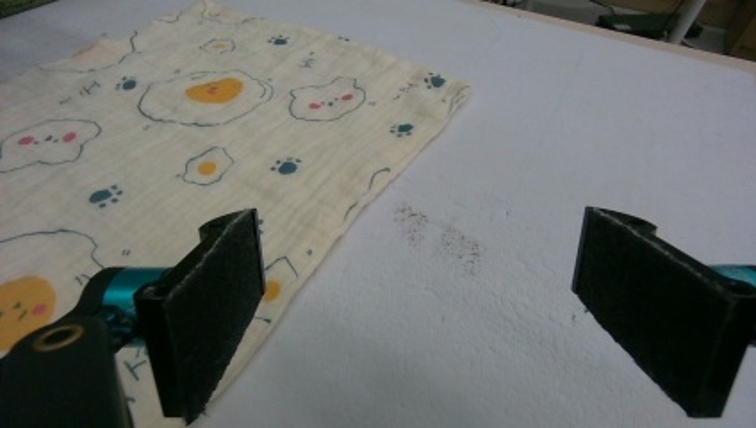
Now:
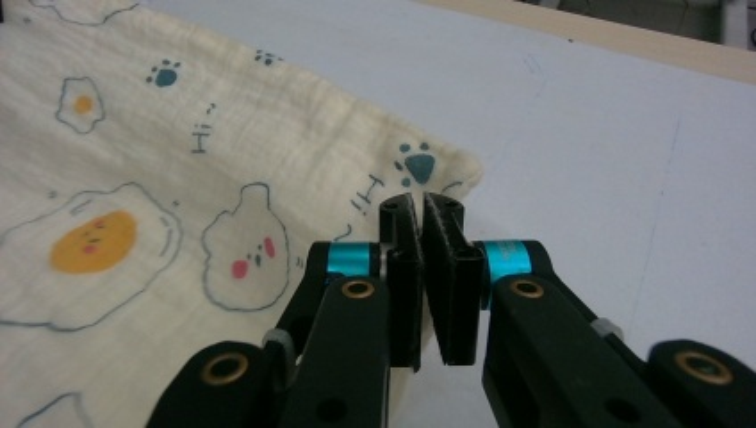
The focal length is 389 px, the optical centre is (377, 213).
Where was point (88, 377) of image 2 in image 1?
[225, 143]
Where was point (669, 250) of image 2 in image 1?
[566, 106]
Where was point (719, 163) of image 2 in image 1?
[601, 74]
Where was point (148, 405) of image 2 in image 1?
[265, 154]
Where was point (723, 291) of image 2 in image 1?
[593, 122]
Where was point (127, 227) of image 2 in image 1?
[235, 84]
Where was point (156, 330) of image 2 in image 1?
[263, 126]
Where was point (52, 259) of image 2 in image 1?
[187, 96]
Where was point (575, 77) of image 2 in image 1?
[520, 33]
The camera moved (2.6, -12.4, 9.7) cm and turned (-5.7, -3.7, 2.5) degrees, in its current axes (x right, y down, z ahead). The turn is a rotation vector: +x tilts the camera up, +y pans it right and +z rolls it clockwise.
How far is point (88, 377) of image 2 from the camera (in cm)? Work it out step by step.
Match in image 1: (225, 143)
Lens distortion: small
With the camera's turn undone = (225, 143) rotated by (5.7, 3.7, -2.5) degrees = (247, 111)
Shift in y = 111 - 377 = -266 px
Pixels from centre = 111 - 213 = -102 px
Depth = (focal length * move down - pixels from centre * move ahead) / shift = (389 * (-12.4) - (-102) * 9.7) / (-266) = (-4823.6 - (-989.4)) / (-266) = -3834.2 / (-266) = 14.4 cm
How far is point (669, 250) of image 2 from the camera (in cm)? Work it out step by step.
Match in image 1: (566, 106)
Lens distortion: small
With the camera's turn undone = (566, 106) rotated by (5.7, 3.7, -2.5) degrees = (599, 49)
Shift in y = 49 - 250 = -201 px
Pixels from centre = 49 - 213 = -164 px
Depth = (focal length * move down - pixels from centre * move ahead) / shift = (389 * (-12.4) - (-164) * 9.7) / (-201) = (-4823.6 - (-1590.8)) / (-201) = -3232.8 / (-201) = 16.1 cm
